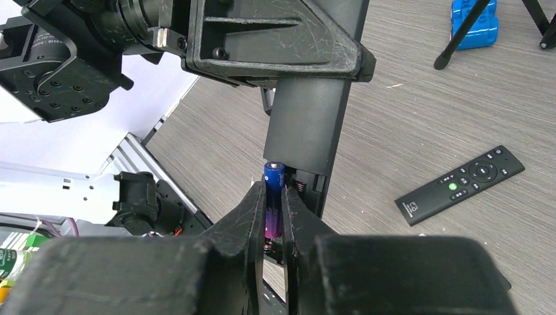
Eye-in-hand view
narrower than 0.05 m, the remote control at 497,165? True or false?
True
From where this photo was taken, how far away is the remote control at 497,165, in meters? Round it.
0.35 m
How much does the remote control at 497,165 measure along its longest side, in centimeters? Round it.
15 cm
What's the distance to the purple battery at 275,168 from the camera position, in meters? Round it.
0.14 m
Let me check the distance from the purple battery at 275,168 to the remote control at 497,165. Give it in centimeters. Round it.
35 cm
